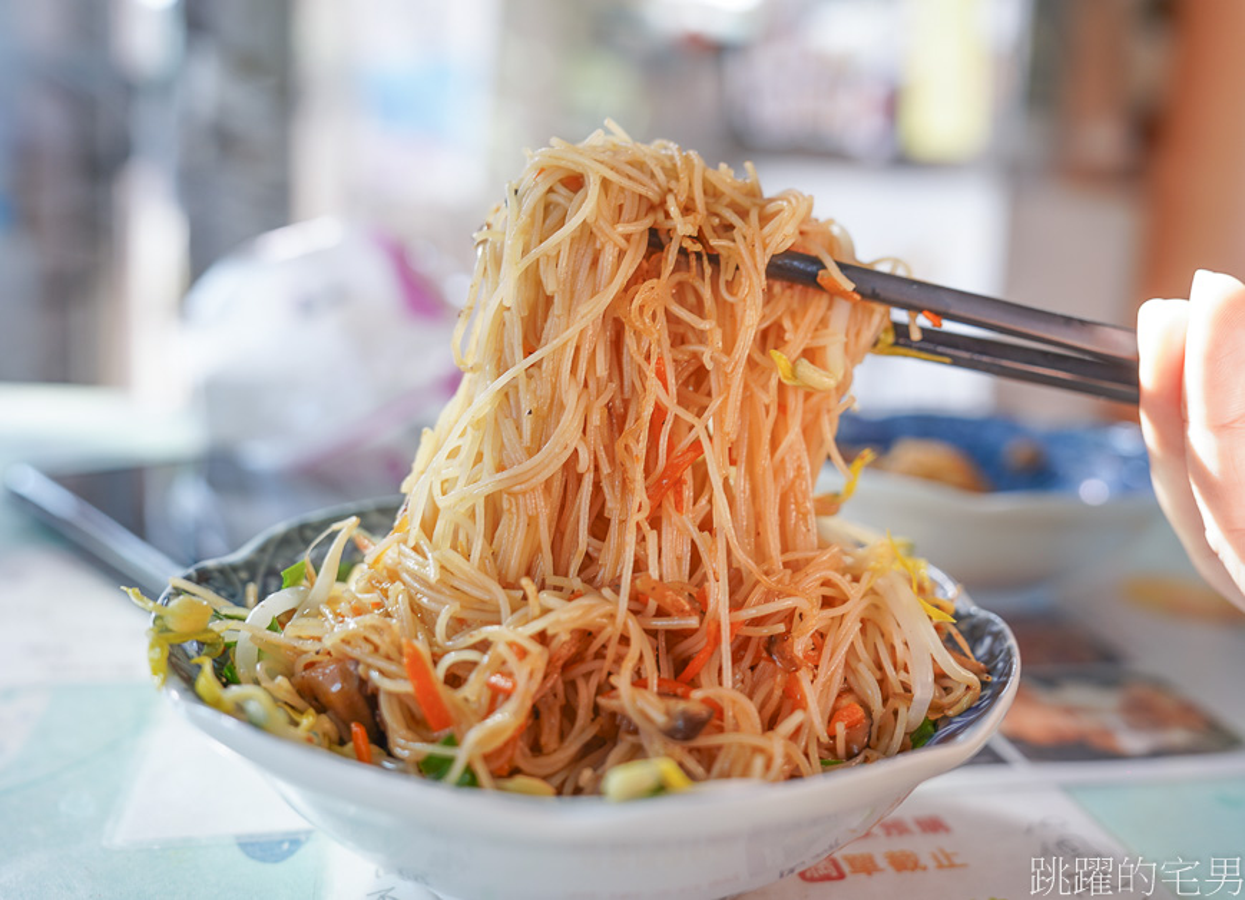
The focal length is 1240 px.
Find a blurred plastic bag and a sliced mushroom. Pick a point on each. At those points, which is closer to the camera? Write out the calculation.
Blurred plastic bag: at (320, 354), depth ≈ 46.0 cm
Sliced mushroom: at (338, 694), depth ≈ 23.1 cm
Comparison: 23.1 < 46.0
Closer to the camera: sliced mushroom
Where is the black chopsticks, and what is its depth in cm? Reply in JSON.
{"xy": [1019, 357], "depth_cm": 27.2}
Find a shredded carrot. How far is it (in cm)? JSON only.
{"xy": [659, 404], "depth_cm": 25.4}
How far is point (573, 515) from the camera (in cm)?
25.7
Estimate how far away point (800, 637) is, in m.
0.245
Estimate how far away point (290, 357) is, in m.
0.462
